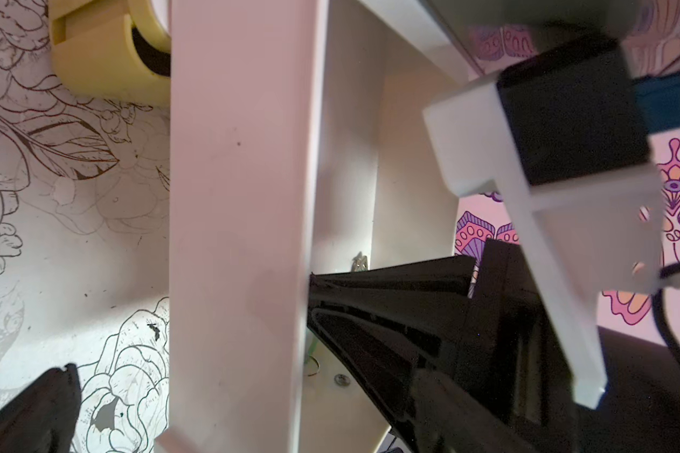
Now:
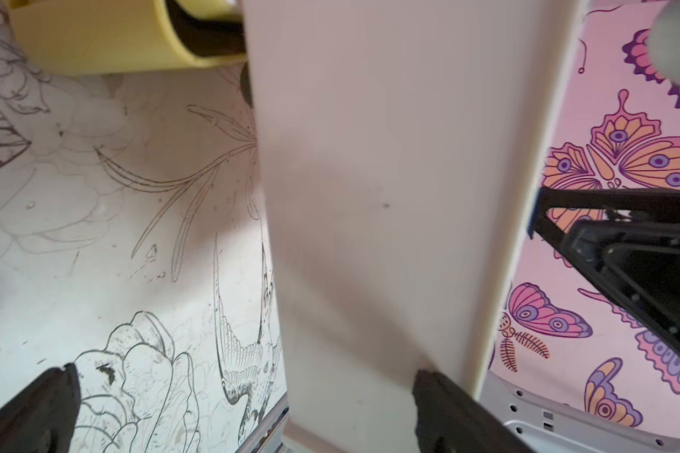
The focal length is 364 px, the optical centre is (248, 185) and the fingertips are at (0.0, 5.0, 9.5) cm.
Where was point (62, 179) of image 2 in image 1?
[135, 185]
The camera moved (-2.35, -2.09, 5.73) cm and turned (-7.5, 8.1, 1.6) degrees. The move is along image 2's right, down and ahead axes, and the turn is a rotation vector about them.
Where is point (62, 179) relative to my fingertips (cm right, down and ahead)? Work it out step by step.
Same point in image 1: (135, 185)
Lens distortion: small
With the camera's turn undone = (135, 185) rotated by (7.5, -8.1, -1.6) degrees = (74, 140)
Parallax in y = 140 − 179 = -39 px
Pixels from centre = 140 − 185 = -45 px
Depth = (focal length × move down − pixels from centre × move ahead) / parallax = (364 × (-2.09) − (-45) × 5.73) / (-39) = (-760.76 − (-257.85)) / (-39) = -502.91 / (-39) = 12.9 cm
Right of the camera = (x − centre x) × depth / focal length = (62 − 248) × 12.9 / 364 = -6.6 cm
Down from the camera = (y − centre y) × depth / focal length = (179 − 185) × 12.9 / 364 = -0.2 cm
Offset = (right, down, depth) − fingertips = (-6.6, -0.2, 12.9) − (0.0, 5.0, 9.5) = (-6.6, -5.2, 3.4) cm
Is that point where the fingertips would close? no
